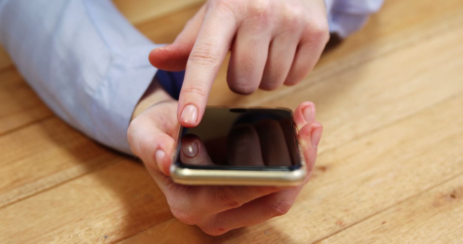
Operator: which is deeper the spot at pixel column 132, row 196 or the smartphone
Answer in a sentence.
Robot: When the spot at pixel column 132, row 196 and the smartphone are compared by camera distance, the farther is the spot at pixel column 132, row 196.
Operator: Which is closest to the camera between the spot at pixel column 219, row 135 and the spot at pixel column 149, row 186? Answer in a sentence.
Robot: Looking at the spot at pixel column 219, row 135 and the spot at pixel column 149, row 186, what sits nearer the lens is the spot at pixel column 219, row 135.
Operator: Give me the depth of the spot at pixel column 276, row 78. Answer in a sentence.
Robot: The image puts the spot at pixel column 276, row 78 at a depth of 43.6 centimetres.
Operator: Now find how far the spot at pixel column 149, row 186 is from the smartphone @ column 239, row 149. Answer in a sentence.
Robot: The distance separating the smartphone @ column 239, row 149 and the spot at pixel column 149, row 186 is roughly 10.4 centimetres.
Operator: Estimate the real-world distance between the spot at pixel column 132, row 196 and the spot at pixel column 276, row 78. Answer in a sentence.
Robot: The Euclidean distance from the spot at pixel column 132, row 196 to the spot at pixel column 276, row 78 measures 13.2 centimetres.
